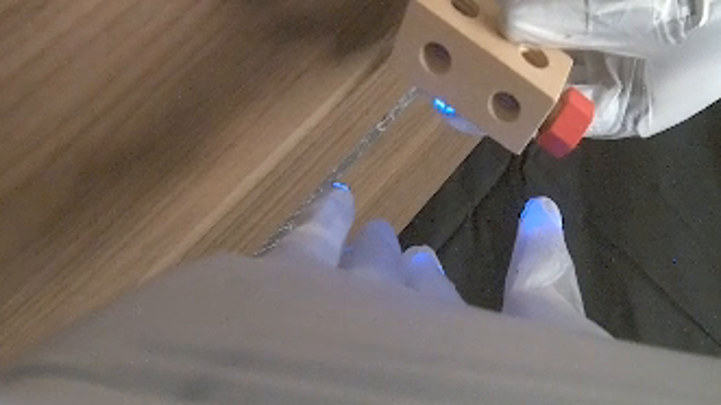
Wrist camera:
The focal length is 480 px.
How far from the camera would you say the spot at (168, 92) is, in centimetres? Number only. 24.3
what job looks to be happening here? someone in gloves seems to be handling or putting together toy-like construction pieces.
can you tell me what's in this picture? white-gloved hands with blue glowing spots on some fingertips are near a tan block with round holes and a red piece at its end, with a wood-grain surface and dark fabric behind.
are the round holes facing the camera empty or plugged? they look empty
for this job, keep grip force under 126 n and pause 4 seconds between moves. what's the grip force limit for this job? the grip force should stay under 126 n.
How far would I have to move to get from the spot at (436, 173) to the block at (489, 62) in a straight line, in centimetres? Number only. 43.2
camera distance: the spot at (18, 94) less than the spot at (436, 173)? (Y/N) Y
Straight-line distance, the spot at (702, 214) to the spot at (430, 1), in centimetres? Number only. 64.0
